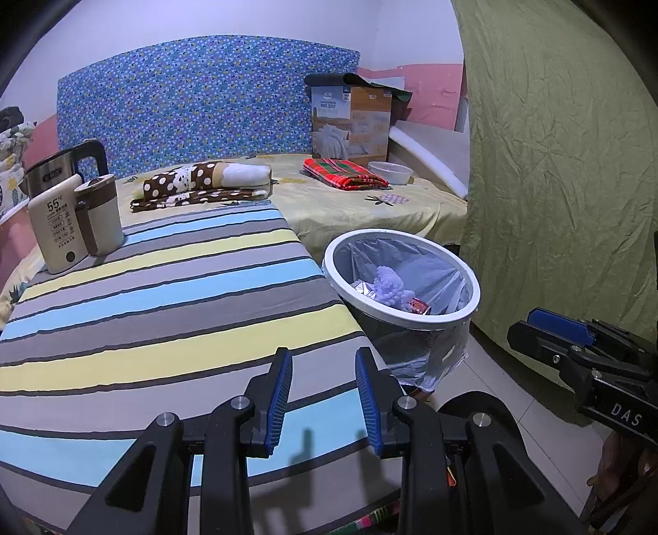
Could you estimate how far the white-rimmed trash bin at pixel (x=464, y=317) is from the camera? 27.6 cm
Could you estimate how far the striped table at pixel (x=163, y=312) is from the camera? 24.0 cm
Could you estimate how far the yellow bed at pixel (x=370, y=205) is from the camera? 81.8 cm
